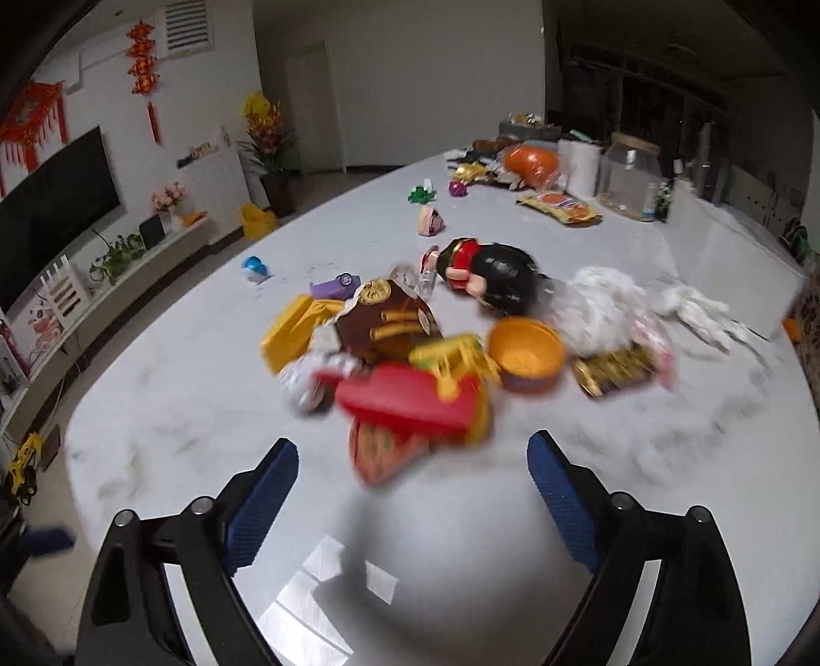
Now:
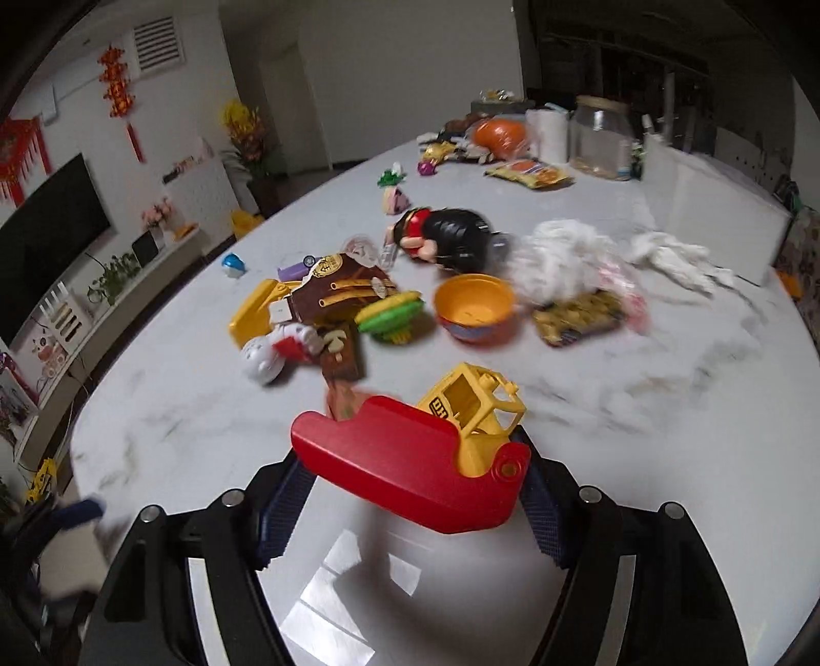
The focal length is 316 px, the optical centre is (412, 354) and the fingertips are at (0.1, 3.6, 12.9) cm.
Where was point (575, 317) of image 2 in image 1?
[612, 370]
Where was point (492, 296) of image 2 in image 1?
[540, 344]
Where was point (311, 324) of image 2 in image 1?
[359, 356]
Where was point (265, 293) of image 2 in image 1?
[300, 311]
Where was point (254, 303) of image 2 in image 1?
[289, 320]
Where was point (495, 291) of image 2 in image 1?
[544, 339]
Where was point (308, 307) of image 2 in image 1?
[355, 336]
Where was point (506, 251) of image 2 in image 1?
[554, 297]
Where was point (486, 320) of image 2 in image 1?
[534, 368]
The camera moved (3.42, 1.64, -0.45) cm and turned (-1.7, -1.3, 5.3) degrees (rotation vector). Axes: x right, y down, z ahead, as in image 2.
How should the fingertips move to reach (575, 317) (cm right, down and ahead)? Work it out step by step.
In image 1: (612, 370)
Lens distortion: too large to triangulate
Depth ≈ 17.8 cm
Right of the camera ≈ 10.2 cm
Down from the camera ≈ -2.3 cm
From the fingertips = (right, down, depth) - fingertips = (10.2, -2.3, 17.8) - (0.1, 3.6, 12.9) = (10.1, -5.9, 4.9) cm
Between the fingers? no
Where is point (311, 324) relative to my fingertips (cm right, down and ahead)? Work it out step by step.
In image 1: (359, 356)
Lens distortion: small
With the camera's turn undone = (359, 356) rotated by (1.7, 1.3, -5.3) degrees = (366, 351)
Parallax in x = 366 - 311 = 55 px
Pixels from centre = 366 - 412 = -46 px
Depth = (focal length · move right - pixels from centre · move ahead) / parallax = (316 · 3.42 - (-46) · (-0.45)) / 55 = (1080.72 - 20.7) / 55 = 1060.02 / 55 = 19.3 cm
Right of the camera ≈ -6.4 cm
Down from the camera ≈ -1.9 cm
From the fingertips = (right, down, depth) - fingertips = (-6.4, -1.9, 19.3) - (0.1, 3.6, 12.9) = (-6.5, -5.5, 6.4) cm
Between the fingers? no
